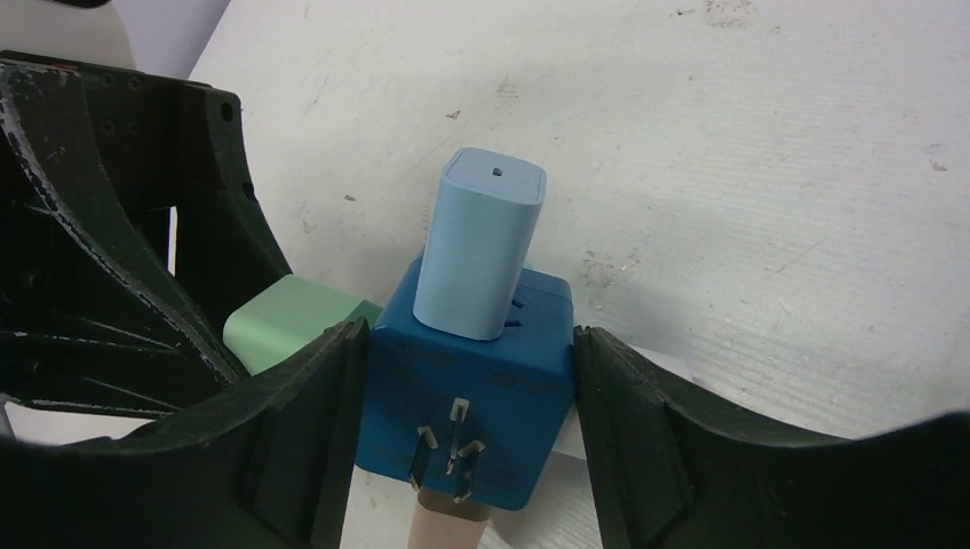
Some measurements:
Is the dark blue cube socket at pixel (432, 366) located at the right of the gripper, in this picture?
No
